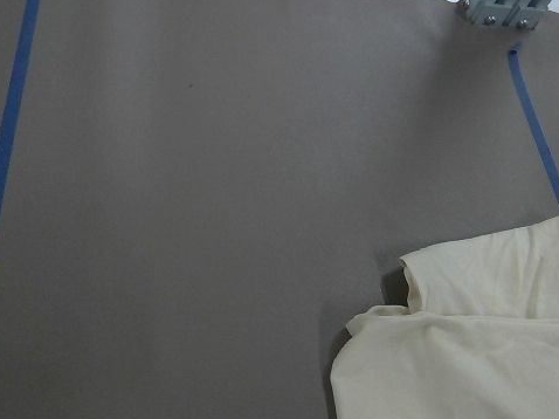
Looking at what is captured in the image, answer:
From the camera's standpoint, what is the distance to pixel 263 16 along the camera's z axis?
17.48 inches

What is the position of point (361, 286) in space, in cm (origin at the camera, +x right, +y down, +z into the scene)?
(5.2, 4.9, 34.7)

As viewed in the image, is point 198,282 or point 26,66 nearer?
point 198,282

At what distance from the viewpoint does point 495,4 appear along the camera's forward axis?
471 millimetres

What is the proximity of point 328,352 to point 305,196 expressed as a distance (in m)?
0.106

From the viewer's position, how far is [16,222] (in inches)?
12.65

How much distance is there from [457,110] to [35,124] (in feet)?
1.030

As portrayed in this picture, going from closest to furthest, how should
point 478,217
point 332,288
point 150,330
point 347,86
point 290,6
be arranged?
point 150,330 < point 332,288 < point 478,217 < point 347,86 < point 290,6

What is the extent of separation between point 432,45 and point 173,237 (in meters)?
0.283

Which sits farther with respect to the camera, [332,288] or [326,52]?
[326,52]

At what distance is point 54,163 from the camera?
1.131ft

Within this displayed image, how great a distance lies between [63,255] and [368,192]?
20.3 centimetres

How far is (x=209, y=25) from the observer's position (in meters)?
0.428

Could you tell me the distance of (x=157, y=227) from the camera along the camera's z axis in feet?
1.106

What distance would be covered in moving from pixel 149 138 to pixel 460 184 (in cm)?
22.5

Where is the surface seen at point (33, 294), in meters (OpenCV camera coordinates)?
(-0.138, 0.048, 0.303)

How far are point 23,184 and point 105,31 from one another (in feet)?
0.463

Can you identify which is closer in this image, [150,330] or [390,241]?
[150,330]

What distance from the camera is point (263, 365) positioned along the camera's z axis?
30.9 cm

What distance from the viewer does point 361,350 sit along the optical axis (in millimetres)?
314

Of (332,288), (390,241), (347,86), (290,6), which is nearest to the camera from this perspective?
(332,288)

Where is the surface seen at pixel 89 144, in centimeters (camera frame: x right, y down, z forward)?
(-12.5, -4.3, 35.6)

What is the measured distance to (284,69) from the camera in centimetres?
42.1
